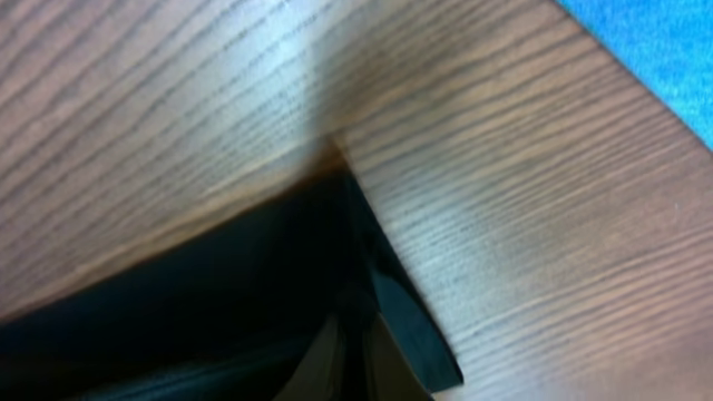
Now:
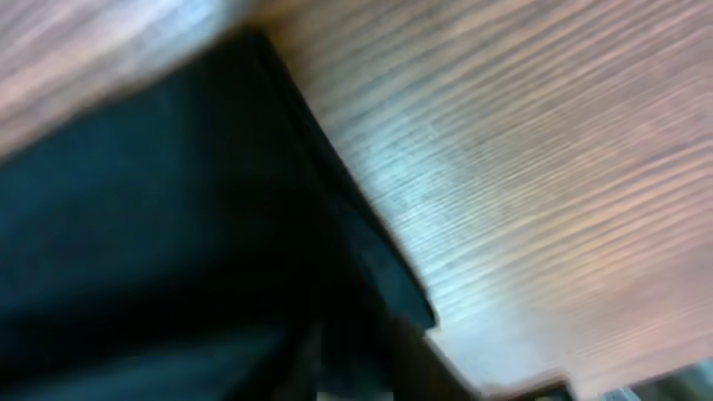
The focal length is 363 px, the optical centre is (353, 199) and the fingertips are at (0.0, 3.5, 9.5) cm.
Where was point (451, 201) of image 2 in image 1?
[475, 283]
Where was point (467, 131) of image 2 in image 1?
[484, 236]
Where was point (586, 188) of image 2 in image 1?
[578, 279]
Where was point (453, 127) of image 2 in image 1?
[476, 233]
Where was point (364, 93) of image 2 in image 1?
[415, 210]
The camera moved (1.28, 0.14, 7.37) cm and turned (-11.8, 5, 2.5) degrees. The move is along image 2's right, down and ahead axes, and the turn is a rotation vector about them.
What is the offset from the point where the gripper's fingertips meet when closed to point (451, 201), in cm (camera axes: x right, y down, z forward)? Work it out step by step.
Same point in image 1: (475, 283)
Lens distortion: small
Corrected for the turn = (475, 283) rotated by (11.8, -5, -2.5) degrees = (440, 201)
Parallax in x = 440 − 451 = -11 px
Pixels from centre = 440 − 353 = 87 px
Depth = (focal length × move right − pixels from centre × move ahead) / parallax = (363 × 1.28 − 87 × 7.37) / (-11) = (464.64 − 641.19) / (-11) = -176.55 / (-11) = 16.1 cm
Right of the camera = (x − centre x) × depth / focal length = (451 − 353) × 16.1 / 363 = 4.3 cm
Down from the camera = (y − centre y) × depth / focal length = (201 − 199) × 16.1 / 363 = 0.1 cm
From the fingertips = (right, down, depth) − fingertips = (4.3, 0.1, 16.1) − (0.0, 3.5, 9.5) = (4.3, -3.4, 6.6) cm
Between the fingers? no
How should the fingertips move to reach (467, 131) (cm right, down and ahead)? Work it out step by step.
Same point in image 1: (484, 236)
Lens distortion: small
Corrected for the turn = (484, 236) rotated by (11.8, -5, -2.5) degrees = (449, 156)
Parallax in y = 156 − 131 = 25 px
Pixels from centre = 156 − 199 = -43 px
Depth = (focal length × move down − pixels from centre × move ahead) / parallax = (363 × 0.14 − (-43) × 7.37) / 25 = (50.82 − (-316.91)) / 25 = 367.73 / 25 = 14.7 cm
Right of the camera = (x − centre x) × depth / focal length = (467 − 353) × 14.7 / 363 = 4.6 cm
Down from the camera = (y − centre y) × depth / focal length = (131 − 199) × 14.7 / 363 = -2.8 cm
From the fingertips = (right, down, depth) − fingertips = (4.6, -2.8, 14.7) − (0.0, 3.5, 9.5) = (4.6, -6.3, 5.2) cm
Between the fingers? no
